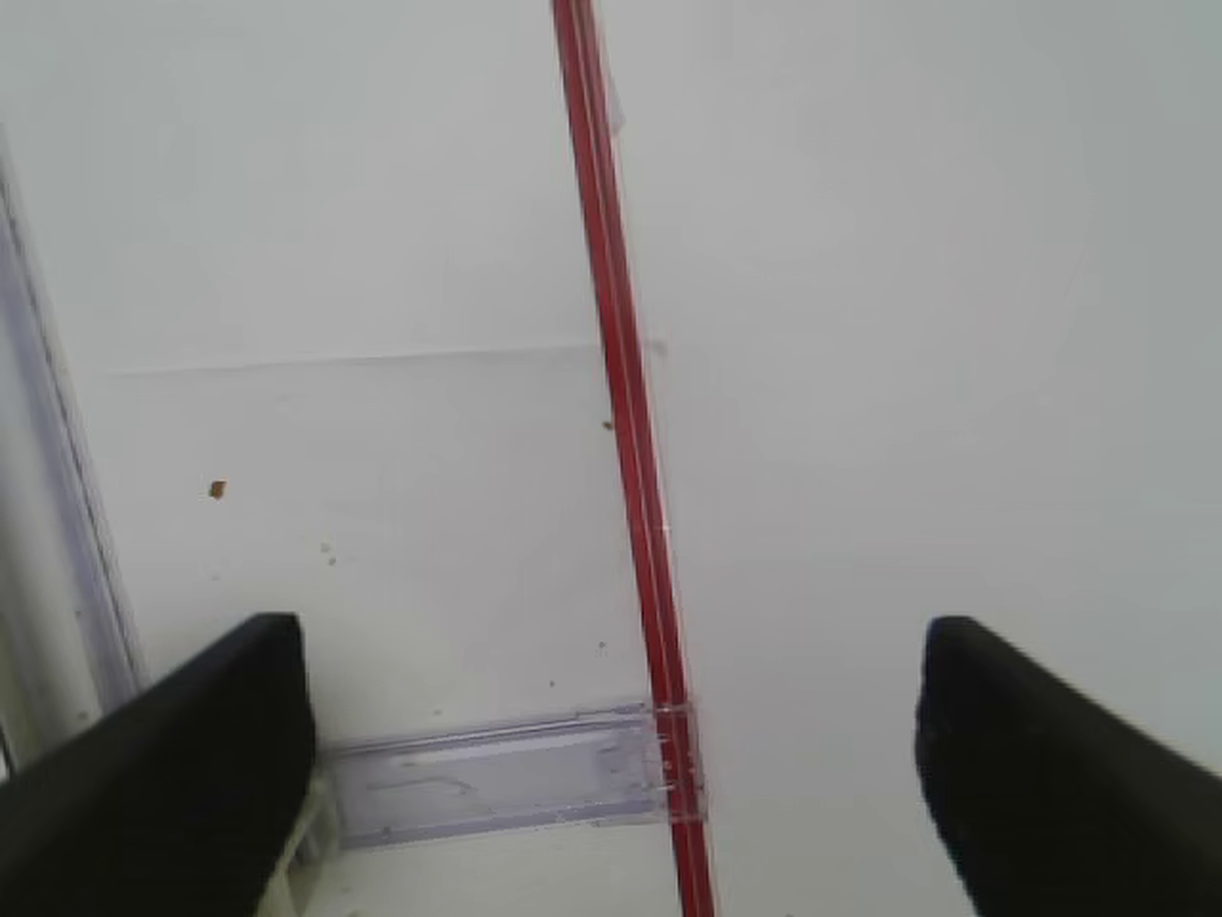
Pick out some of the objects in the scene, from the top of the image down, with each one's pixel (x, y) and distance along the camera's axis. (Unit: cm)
1. red strip: [659, 566]; 28.0 cm
2. clear plastic strip: [107, 635]; 28.0 cm

